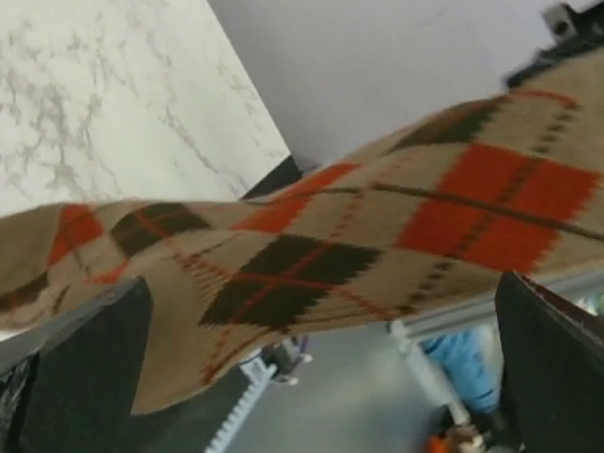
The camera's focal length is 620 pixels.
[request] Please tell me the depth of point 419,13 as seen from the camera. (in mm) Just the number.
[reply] 768
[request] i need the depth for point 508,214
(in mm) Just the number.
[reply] 146
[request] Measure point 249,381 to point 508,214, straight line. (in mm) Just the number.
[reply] 506
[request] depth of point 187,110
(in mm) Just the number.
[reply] 683
